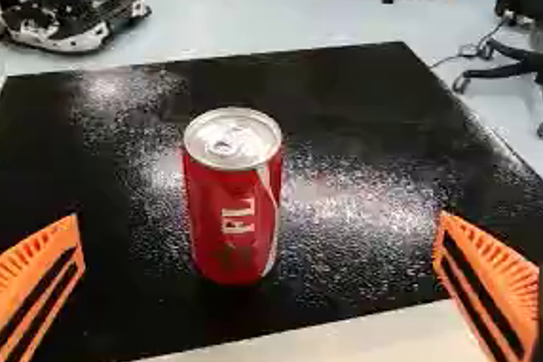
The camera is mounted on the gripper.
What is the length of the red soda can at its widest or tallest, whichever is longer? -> 11.2 centimeters
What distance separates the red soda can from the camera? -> 25.2 centimeters
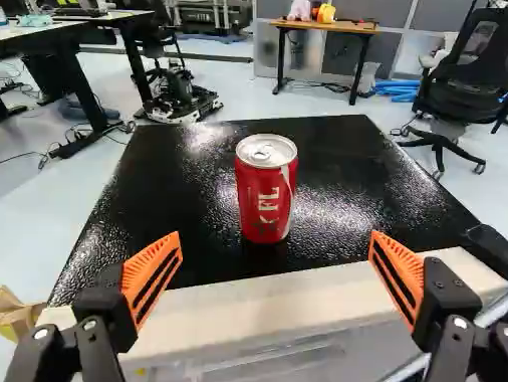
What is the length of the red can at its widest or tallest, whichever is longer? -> 11.3 centimeters
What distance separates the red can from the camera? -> 20.9 centimeters
